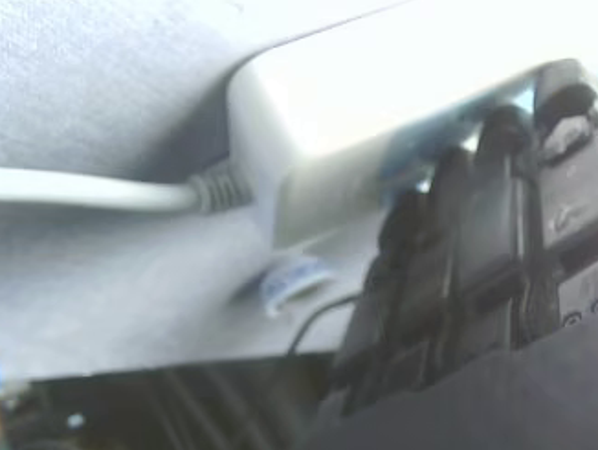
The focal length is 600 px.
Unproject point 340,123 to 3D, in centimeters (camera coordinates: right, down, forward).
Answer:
(0.9, -2.3, 13.9)

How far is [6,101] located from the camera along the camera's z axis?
14.2 centimetres

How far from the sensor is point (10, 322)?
24.8 centimetres

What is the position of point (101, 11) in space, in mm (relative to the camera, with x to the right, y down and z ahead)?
(-40, -43, 132)

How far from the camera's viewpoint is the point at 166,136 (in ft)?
0.598

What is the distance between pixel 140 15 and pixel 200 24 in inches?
0.62

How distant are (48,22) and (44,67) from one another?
0.040 feet

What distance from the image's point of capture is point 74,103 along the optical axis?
0.499 ft

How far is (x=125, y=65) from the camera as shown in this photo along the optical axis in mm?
149

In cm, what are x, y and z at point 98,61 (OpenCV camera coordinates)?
(-4.4, -3.6, 14.4)

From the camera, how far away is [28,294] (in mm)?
235

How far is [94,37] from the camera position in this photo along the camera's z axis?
138 mm

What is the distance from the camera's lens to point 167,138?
0.599ft

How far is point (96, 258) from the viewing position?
23.7 centimetres
